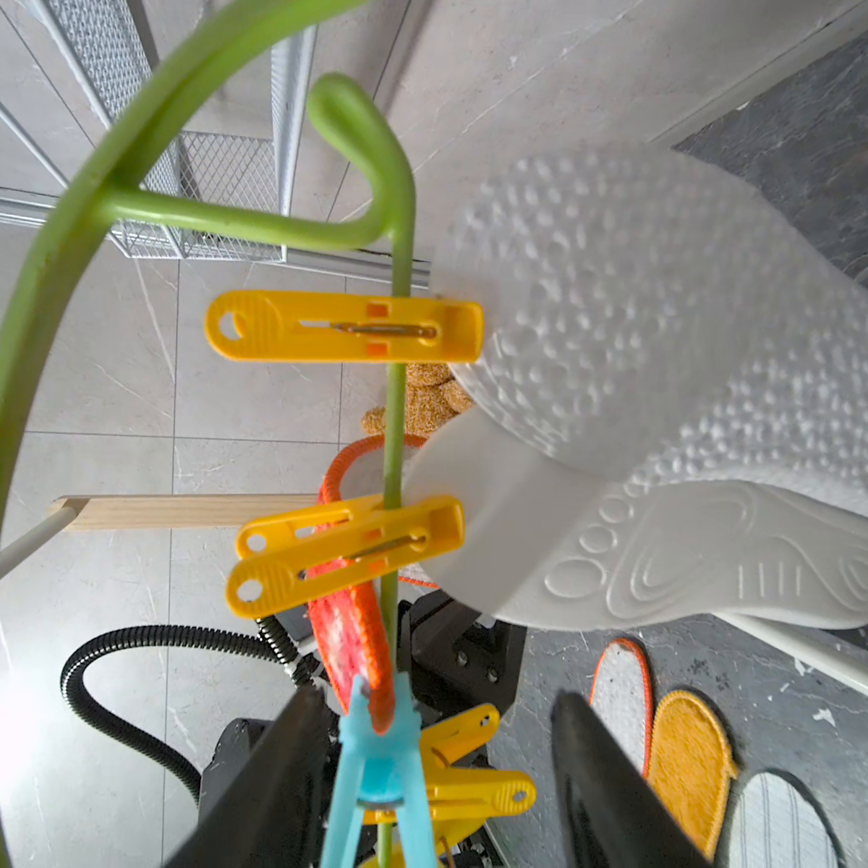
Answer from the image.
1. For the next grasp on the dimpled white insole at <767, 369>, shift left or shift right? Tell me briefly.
Easy: right.
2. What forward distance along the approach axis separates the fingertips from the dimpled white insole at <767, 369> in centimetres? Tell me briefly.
About 4.9 cm, forward only.
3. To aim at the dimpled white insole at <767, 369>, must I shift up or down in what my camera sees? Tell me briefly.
Up from the camera's view.
